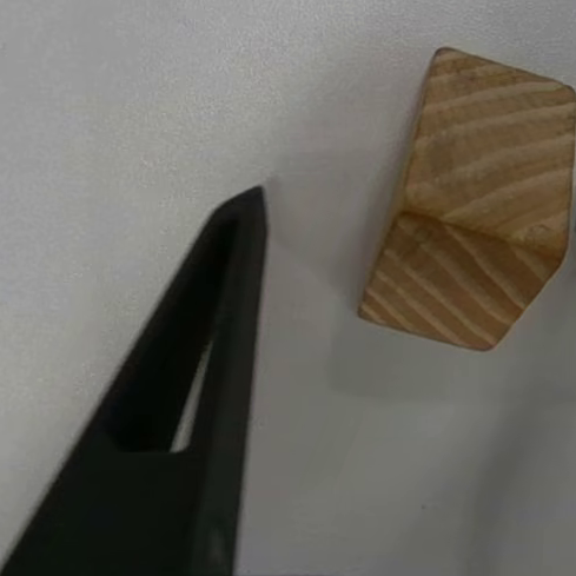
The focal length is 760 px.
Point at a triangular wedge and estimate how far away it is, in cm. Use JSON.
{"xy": [477, 200], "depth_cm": 10.7}
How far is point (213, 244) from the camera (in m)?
0.12
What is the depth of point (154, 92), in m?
0.12
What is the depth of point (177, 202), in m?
0.13
